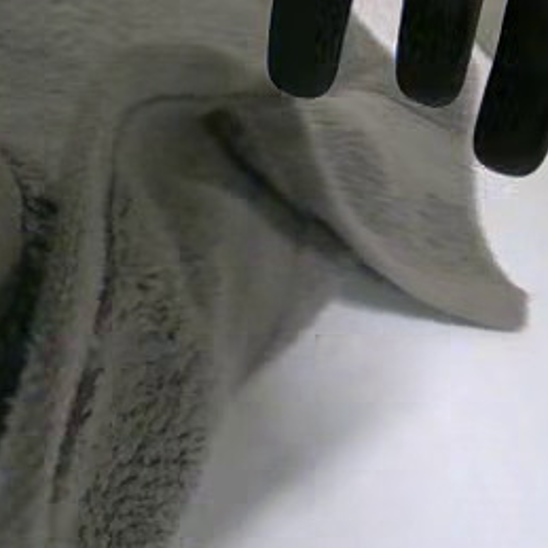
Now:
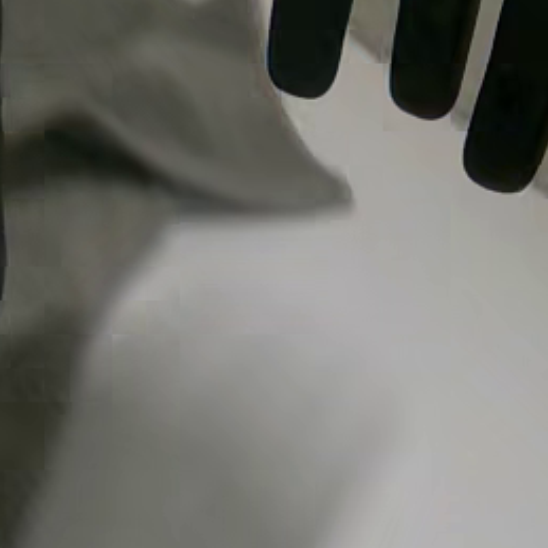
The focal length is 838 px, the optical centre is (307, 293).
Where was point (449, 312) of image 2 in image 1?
out of view
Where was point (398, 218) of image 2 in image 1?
out of view
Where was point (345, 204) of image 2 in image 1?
[517, 315]
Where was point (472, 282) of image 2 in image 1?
out of view
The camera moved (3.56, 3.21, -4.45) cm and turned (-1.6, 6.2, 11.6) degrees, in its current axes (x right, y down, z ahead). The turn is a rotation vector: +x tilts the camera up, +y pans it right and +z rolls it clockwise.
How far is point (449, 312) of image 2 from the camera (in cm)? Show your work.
In image 1: out of view, so can't triangulate
Estimated depth ≈ 44.3 cm
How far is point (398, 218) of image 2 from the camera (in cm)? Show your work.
In image 1: out of view, so can't triangulate
Estimated depth ≈ 48.7 cm
